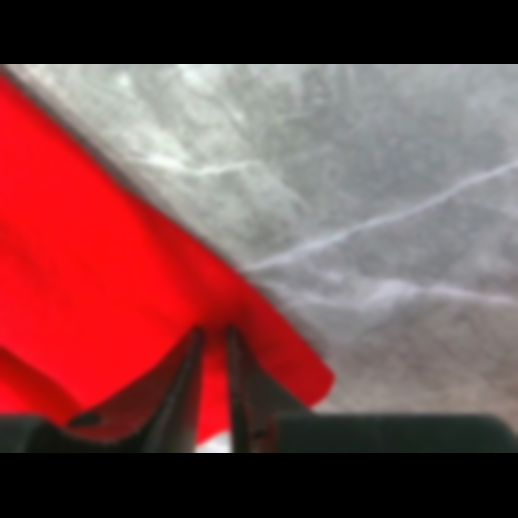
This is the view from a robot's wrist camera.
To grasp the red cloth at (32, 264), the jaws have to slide left.
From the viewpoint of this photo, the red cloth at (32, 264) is 13cm away.
